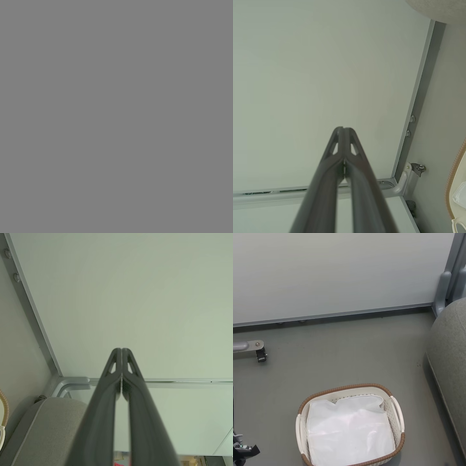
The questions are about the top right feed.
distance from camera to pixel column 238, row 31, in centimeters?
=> 55.1 cm
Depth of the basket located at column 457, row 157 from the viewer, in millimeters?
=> 444 mm
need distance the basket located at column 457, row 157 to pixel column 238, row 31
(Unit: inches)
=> 29.5 in
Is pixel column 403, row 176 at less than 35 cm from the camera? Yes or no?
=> No
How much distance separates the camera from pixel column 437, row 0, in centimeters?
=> 26.3 cm
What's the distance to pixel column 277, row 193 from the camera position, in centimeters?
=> 90.2 cm
